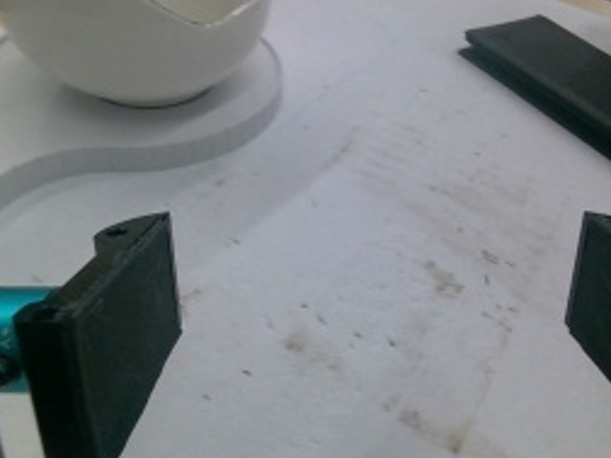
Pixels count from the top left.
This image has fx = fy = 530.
Query: Depth of the bowl seen at (129, 20) from the viewer? Round it.
Result: 22 cm
Query: How far off is the spot at pixel (49, 434) from the bowl seen at (129, 20)? Round it.
Result: 19 cm
Query: Kindly provide the distance between the spot at pixel (602, 10) and the spot at pixel (6, 52). Round it.
Result: 55 cm
Query: Work out how far the spot at pixel (49, 434) is from the camera's viewpoint. Round it.
Result: 7 cm
Query: Is the spot at pixel (122, 76) in excess of 54 cm from the lens?
Result: no
Query: Please tell me whether the spot at pixel (260, 141) or the spot at pixel (602, 10) is farther from the camera.
Result: the spot at pixel (602, 10)
Query: I'd like the distance from the camera to the spot at pixel (476, 153). Round it.
Result: 31 cm
